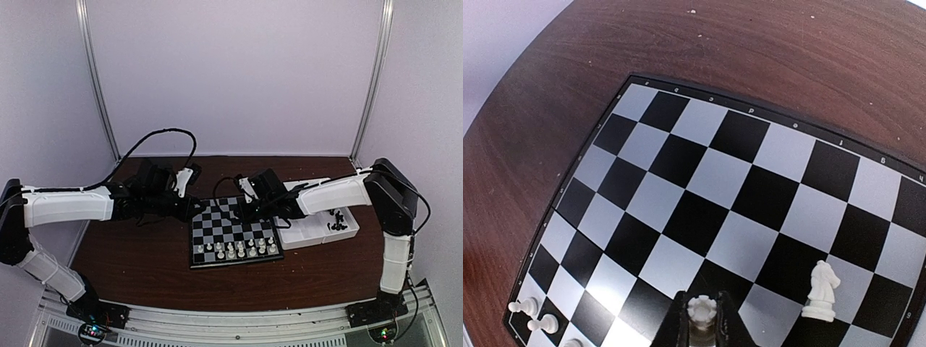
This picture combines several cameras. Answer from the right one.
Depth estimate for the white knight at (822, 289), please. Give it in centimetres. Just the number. 11.1
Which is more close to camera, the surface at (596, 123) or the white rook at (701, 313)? white rook at (701, 313)
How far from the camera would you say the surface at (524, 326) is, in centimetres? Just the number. 14.7
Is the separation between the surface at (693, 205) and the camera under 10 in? Yes.
